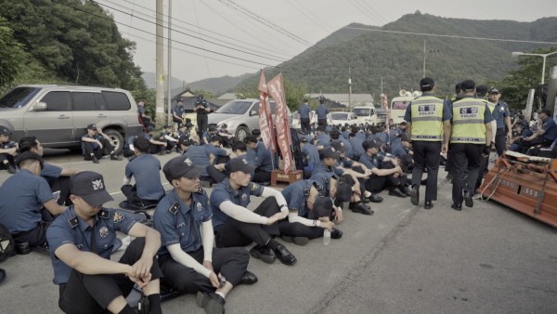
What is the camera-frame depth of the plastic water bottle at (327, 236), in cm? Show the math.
Edges: (327, 228), (326, 245)
Actual size across the view: about 19.5 cm
Apparent size = sqrt((327 - 326)^2 + (245 - 228)^2) = 17 px
Focal length: about 370 px
Depth = focal length * actual size / apparent size = 370 * 19.5 / 17 = 424.4 cm
